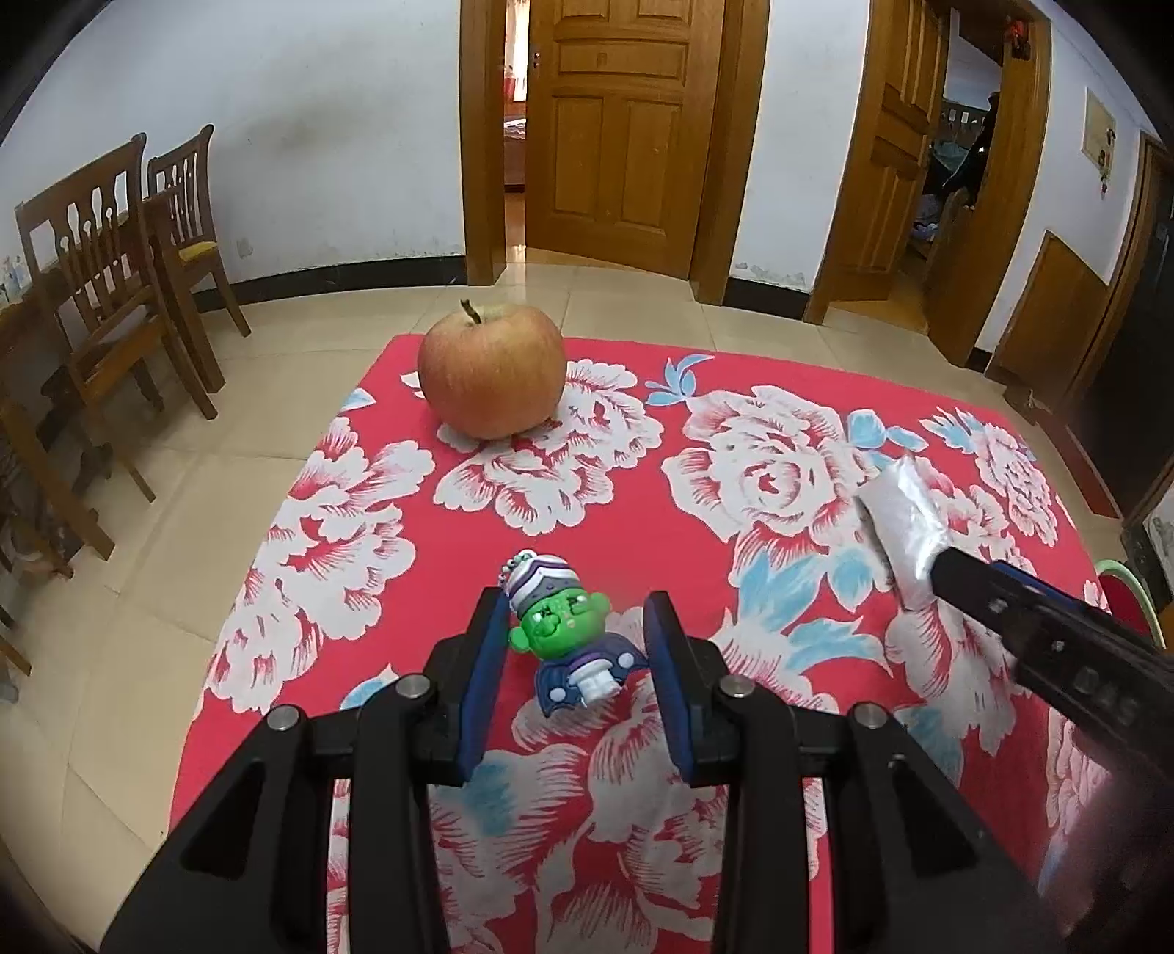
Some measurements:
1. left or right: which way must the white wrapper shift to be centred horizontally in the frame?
left
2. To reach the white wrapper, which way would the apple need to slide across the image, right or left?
right
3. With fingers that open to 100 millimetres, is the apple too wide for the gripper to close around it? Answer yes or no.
no
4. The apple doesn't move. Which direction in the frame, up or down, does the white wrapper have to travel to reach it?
up
